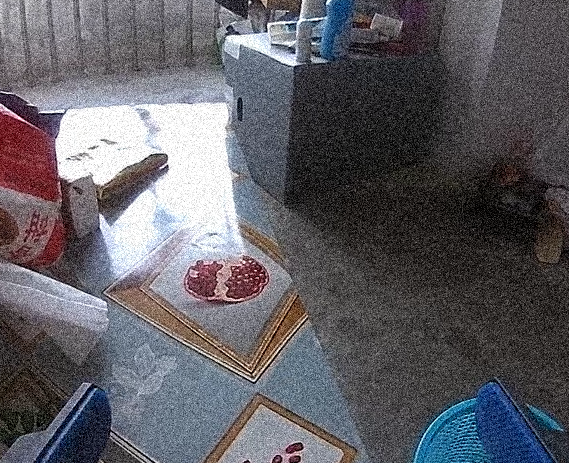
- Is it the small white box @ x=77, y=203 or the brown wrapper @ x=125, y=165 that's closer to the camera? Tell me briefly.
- The small white box, it seems.
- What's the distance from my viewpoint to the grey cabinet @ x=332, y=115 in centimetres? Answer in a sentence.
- It's roughly 116.5 cm from the lens.
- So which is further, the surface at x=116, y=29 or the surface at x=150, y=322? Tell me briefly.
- The surface at x=116, y=29, by depth.
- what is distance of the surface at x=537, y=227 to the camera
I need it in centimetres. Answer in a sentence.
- I'd estimate 119.7 cm.
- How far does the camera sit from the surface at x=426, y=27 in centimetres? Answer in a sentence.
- It's roughly 131.0 cm from the lens.
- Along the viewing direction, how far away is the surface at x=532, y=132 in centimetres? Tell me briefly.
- Estimated at 132.4 cm.
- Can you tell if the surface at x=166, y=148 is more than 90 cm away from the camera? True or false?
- False
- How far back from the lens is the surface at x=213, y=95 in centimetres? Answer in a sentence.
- The surface at x=213, y=95 sits about 193.0 cm away.
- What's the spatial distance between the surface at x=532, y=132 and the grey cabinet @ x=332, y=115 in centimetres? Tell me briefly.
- Approximately 71.7 cm.
